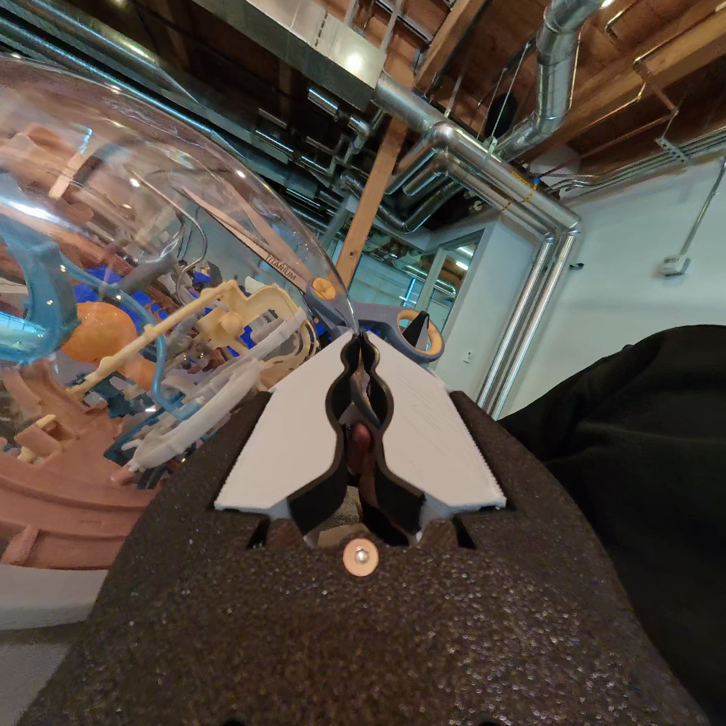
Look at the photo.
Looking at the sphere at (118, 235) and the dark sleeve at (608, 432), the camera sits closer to the sphere.
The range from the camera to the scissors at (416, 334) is 21 centimeters.
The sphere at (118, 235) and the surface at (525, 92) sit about 384 centimeters from each other.
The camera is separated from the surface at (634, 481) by 27 centimeters.
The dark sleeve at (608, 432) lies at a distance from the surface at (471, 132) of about 354 centimeters.
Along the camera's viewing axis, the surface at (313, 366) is 11 centimeters out.
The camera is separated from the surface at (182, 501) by 6 centimeters.
